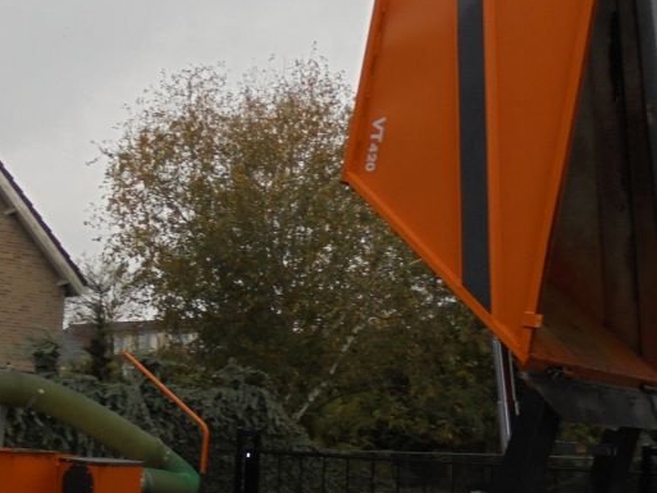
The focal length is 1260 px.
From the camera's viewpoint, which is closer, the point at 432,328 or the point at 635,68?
the point at 635,68

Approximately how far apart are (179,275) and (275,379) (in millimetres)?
2537

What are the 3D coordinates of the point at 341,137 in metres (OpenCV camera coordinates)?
(0.23, -2.09, 24.51)

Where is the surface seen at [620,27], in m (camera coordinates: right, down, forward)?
(1.11, -0.83, 4.93)

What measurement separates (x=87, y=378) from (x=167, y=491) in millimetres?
9396

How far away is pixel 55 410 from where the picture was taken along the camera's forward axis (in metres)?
7.29

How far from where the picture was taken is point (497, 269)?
464cm

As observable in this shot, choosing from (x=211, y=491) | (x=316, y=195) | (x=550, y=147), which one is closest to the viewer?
(x=550, y=147)

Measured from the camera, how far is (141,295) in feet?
78.4

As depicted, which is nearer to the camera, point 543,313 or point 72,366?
point 543,313

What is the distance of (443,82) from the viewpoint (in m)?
5.01

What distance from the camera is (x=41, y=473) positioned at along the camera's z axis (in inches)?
261

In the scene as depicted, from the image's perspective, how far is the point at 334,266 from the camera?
22.7 meters

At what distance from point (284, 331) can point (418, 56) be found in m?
17.2

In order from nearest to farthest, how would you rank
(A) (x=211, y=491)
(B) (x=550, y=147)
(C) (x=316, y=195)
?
(B) (x=550, y=147), (A) (x=211, y=491), (C) (x=316, y=195)

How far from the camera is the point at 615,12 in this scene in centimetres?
491

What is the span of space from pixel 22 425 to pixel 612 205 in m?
11.4

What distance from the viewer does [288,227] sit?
22336 millimetres

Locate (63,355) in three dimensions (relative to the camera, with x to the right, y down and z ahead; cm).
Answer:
(-431, 177, 2030)

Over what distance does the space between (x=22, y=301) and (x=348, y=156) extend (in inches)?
835

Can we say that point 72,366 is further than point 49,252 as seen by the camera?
No

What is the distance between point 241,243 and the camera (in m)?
21.9

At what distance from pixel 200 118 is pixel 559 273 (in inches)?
770
